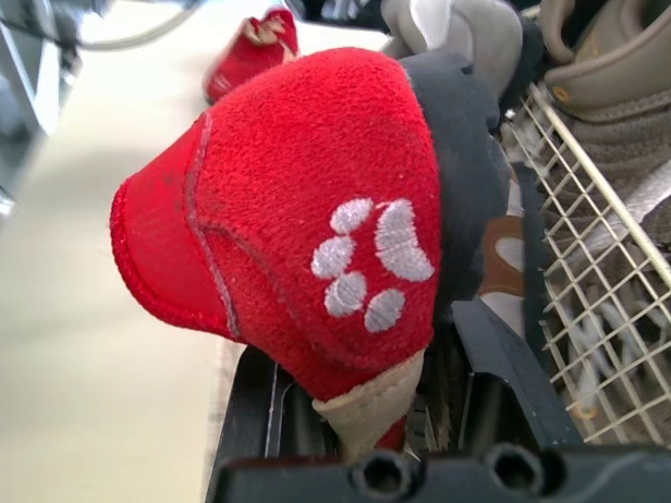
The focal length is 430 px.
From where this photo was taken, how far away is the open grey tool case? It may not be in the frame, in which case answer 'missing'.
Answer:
missing
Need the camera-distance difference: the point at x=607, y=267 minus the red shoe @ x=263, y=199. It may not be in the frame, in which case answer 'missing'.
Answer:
About 103 millimeters.
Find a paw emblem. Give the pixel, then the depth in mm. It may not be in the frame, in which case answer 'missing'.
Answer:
x=373, y=265, 55 millimeters
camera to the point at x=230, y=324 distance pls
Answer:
About 58 millimeters.
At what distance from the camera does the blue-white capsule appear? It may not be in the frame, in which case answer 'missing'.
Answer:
missing
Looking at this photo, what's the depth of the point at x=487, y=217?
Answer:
About 60 millimeters.
